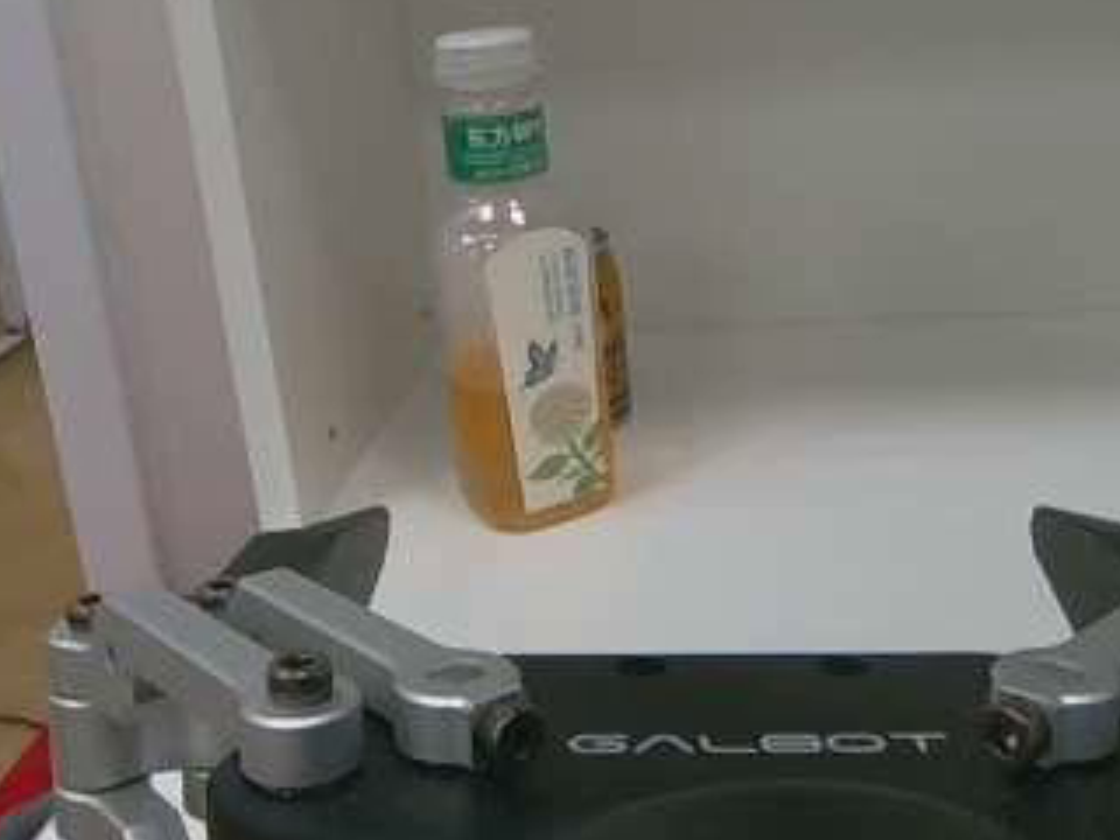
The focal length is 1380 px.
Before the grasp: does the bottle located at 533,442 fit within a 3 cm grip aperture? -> No
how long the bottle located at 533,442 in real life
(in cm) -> 20 cm
